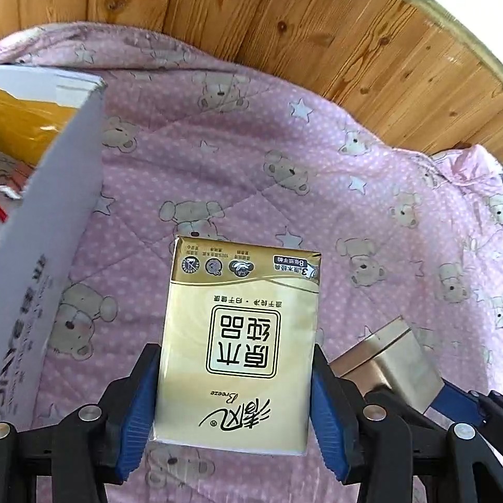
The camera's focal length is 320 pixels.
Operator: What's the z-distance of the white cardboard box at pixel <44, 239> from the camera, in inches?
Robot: Maybe 6.1 in.
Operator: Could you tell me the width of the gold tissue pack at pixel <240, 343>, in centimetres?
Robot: I'd put it at 5.1 cm.
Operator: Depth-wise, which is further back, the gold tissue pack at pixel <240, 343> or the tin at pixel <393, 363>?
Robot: The tin sits farther back.
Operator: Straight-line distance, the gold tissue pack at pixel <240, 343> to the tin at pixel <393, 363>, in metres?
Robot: It comes to 0.088 m.
